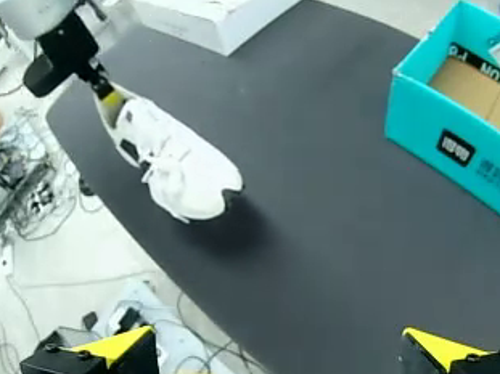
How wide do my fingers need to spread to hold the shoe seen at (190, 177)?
97 mm
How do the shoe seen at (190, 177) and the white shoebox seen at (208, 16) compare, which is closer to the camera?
the shoe
